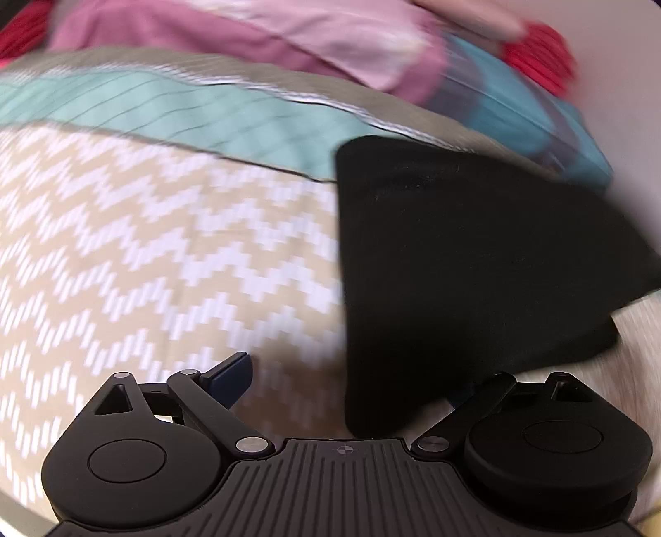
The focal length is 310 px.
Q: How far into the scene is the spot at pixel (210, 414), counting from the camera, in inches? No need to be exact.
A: 3 in
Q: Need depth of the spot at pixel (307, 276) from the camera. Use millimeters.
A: 183 mm
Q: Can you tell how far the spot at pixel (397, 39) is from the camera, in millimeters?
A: 536 mm
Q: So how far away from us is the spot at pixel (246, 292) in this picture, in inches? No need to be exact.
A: 7 in
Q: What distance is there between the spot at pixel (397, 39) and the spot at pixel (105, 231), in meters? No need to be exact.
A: 0.71 m
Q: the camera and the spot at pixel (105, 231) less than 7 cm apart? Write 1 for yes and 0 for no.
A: 0
